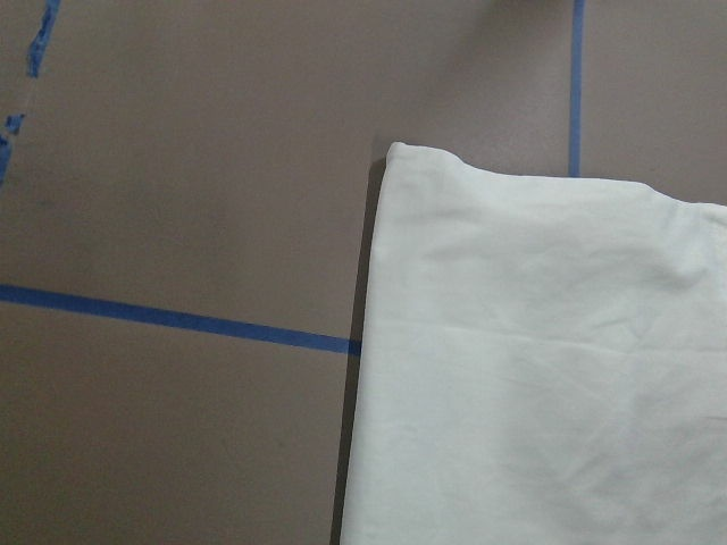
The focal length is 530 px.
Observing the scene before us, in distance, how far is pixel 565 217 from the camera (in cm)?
40.9

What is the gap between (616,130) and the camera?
0.44 meters

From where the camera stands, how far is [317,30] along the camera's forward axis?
395 millimetres

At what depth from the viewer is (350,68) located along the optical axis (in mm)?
394

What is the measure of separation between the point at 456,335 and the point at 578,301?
4.11 inches

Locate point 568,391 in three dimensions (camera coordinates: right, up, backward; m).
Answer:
(0.145, -0.082, -0.376)

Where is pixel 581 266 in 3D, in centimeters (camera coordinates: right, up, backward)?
(16.6, 0.7, -40.4)

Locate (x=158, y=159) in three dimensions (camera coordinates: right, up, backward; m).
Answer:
(-0.135, 0.076, -0.347)

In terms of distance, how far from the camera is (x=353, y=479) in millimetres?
330

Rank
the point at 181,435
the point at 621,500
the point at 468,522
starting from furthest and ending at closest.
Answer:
the point at 621,500, the point at 468,522, the point at 181,435

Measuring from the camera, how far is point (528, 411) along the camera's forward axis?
366 mm

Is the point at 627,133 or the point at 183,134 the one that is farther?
the point at 627,133

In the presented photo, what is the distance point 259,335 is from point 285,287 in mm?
35

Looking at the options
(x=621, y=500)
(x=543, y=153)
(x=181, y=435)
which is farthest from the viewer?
(x=543, y=153)

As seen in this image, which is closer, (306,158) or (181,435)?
(181,435)

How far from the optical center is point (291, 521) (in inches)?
12.52

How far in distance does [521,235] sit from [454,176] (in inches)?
2.64

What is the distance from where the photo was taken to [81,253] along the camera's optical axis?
32.4 centimetres

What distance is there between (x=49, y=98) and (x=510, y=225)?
0.33 m

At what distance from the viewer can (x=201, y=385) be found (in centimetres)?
32.3

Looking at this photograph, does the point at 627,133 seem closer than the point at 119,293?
No

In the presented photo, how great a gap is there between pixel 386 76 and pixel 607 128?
0.19 m

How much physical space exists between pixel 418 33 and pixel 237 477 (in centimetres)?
34.7
